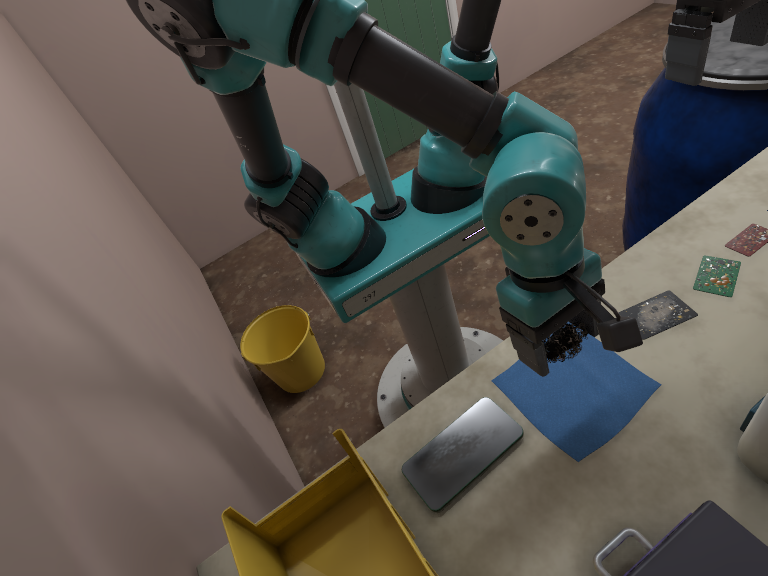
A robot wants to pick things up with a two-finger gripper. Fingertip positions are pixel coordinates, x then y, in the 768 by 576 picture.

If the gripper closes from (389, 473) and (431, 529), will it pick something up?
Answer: No

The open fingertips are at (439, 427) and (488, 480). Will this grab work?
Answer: Yes

